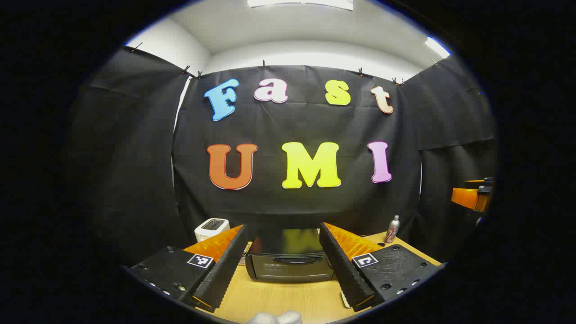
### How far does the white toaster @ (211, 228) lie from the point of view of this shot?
491 mm

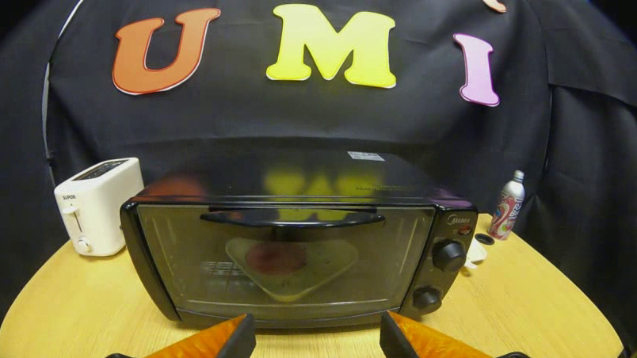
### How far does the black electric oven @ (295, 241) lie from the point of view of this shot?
190 mm

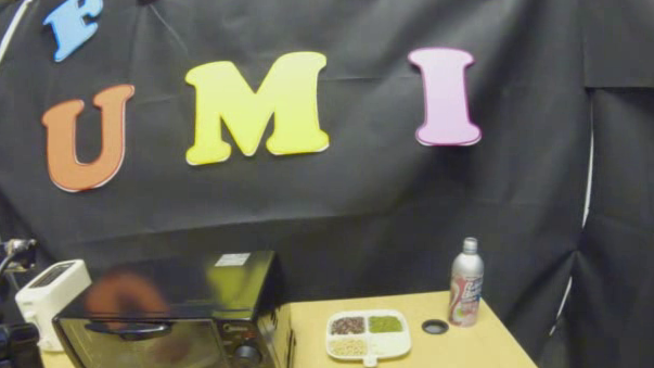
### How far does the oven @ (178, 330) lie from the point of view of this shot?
359 mm

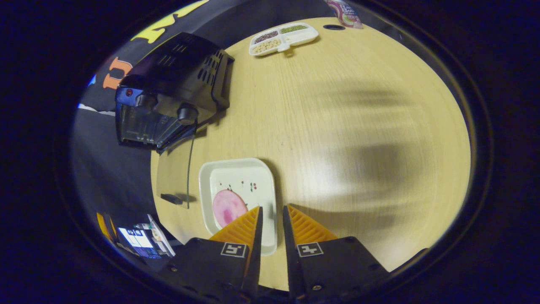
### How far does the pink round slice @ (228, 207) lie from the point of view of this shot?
179 mm

